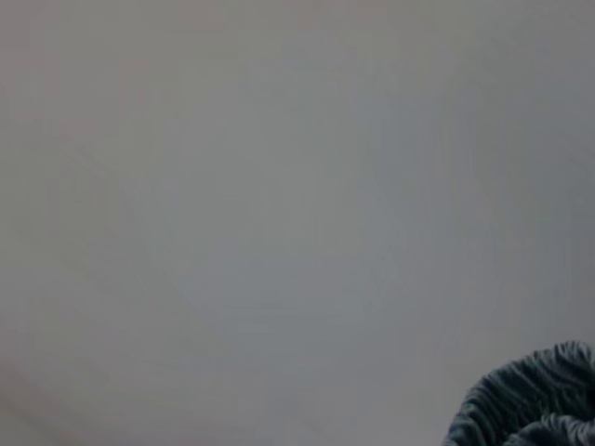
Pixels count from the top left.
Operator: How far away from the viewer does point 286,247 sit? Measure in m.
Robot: It's 0.422 meters away.
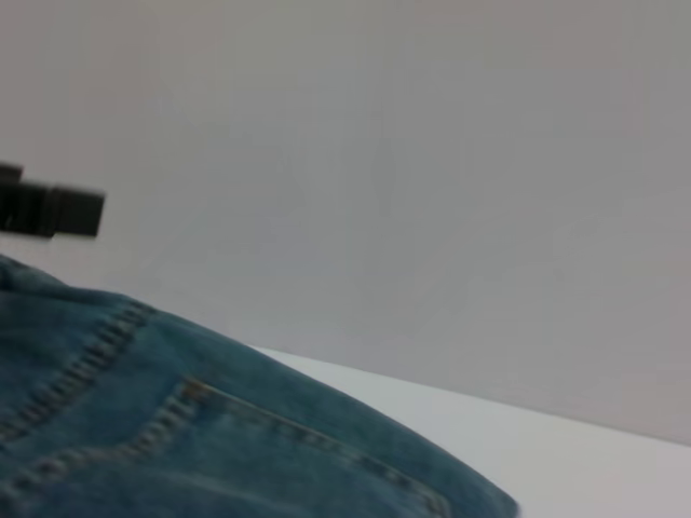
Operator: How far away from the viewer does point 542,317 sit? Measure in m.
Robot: It's 0.359 meters away.
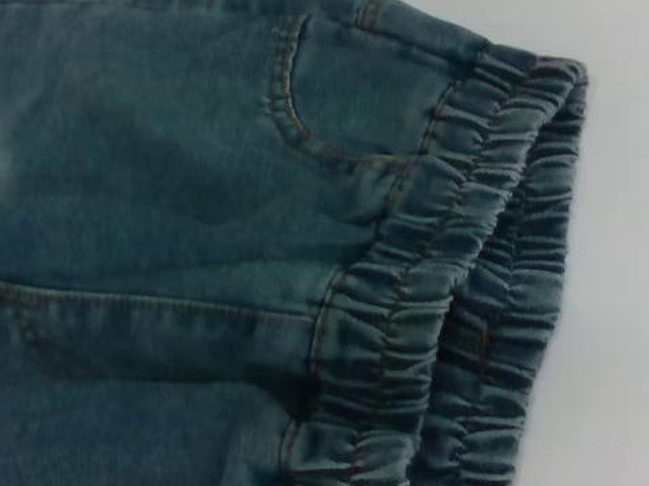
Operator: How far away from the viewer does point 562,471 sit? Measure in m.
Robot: It's 0.276 meters away.
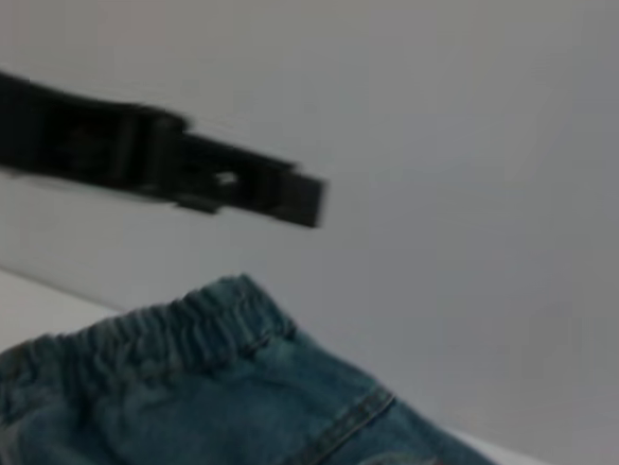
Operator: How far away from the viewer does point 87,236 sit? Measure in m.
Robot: It's 0.539 meters away.
